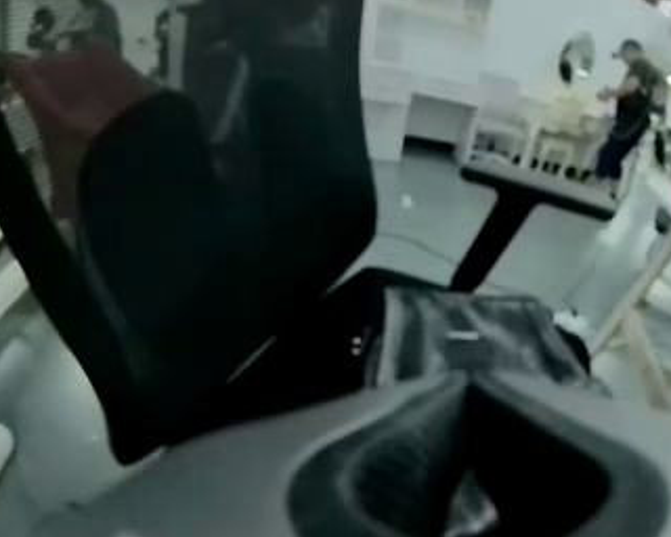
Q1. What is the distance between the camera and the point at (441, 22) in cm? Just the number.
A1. 207.0

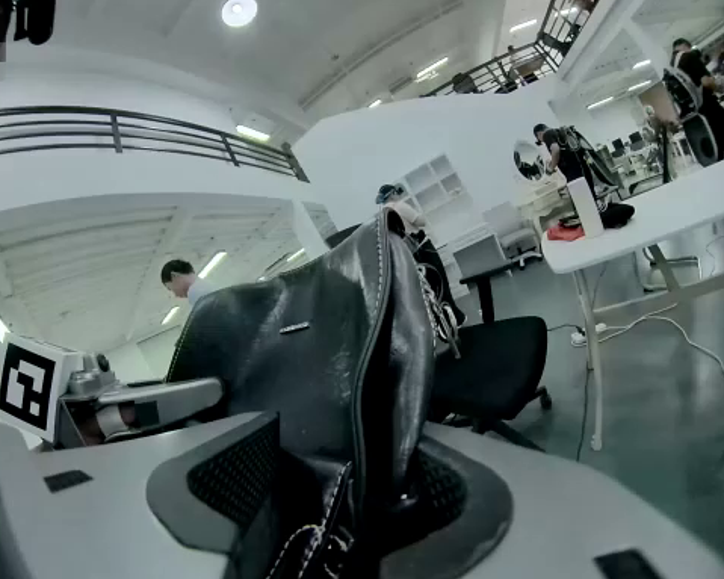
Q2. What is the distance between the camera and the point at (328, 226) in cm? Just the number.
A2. 402.5

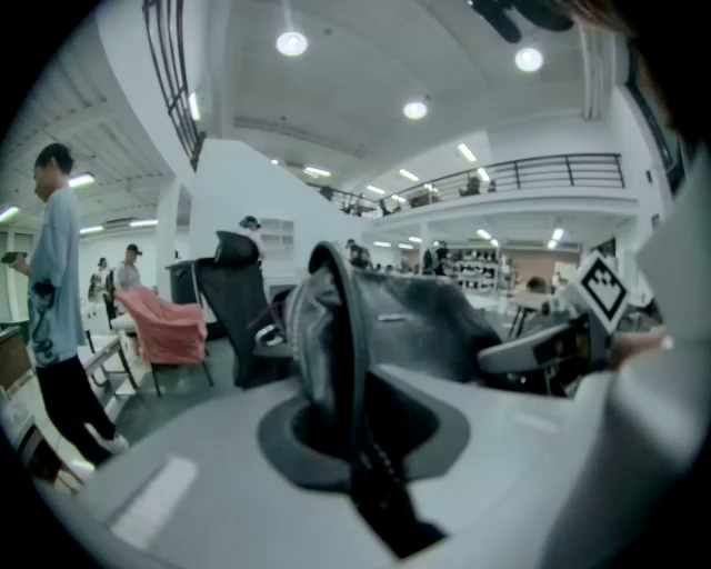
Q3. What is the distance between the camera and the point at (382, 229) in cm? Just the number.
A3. 634.7

